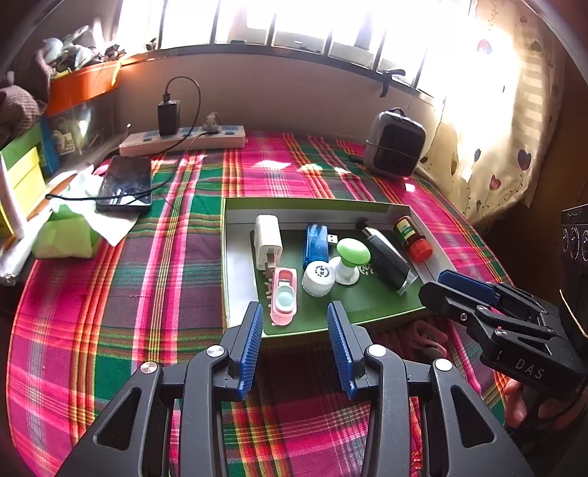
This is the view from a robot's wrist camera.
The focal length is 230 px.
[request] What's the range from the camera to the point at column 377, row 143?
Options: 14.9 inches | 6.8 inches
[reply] 14.9 inches
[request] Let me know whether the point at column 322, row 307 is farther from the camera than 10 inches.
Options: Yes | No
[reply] No
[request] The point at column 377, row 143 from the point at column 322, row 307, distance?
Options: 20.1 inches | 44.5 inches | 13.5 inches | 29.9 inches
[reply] 13.5 inches
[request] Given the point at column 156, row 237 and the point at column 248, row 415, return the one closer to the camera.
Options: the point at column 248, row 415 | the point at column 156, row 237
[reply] the point at column 248, row 415
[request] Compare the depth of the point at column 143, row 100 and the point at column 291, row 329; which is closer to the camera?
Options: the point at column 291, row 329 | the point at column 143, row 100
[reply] the point at column 291, row 329
